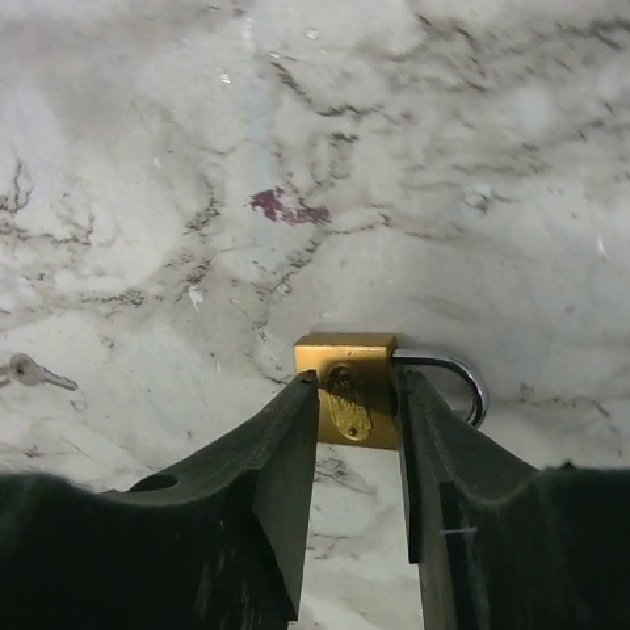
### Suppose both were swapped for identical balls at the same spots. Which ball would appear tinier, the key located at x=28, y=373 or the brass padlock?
The key

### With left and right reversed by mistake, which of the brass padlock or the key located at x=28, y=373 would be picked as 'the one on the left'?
The brass padlock

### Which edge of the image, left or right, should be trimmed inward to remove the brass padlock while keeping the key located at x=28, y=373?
Right

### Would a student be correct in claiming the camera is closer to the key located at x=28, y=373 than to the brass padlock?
No

